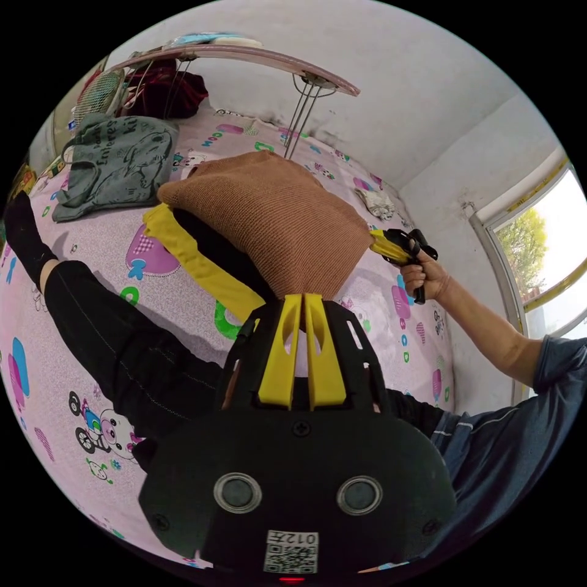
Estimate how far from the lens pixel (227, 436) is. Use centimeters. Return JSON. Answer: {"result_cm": 4.2}
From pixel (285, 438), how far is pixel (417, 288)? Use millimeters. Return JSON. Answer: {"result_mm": 377}
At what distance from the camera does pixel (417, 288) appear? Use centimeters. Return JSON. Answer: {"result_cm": 31.0}
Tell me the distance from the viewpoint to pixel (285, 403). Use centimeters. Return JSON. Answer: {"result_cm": 6.1}
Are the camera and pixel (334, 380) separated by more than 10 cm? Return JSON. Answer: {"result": false}
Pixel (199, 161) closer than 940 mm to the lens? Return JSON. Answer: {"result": true}
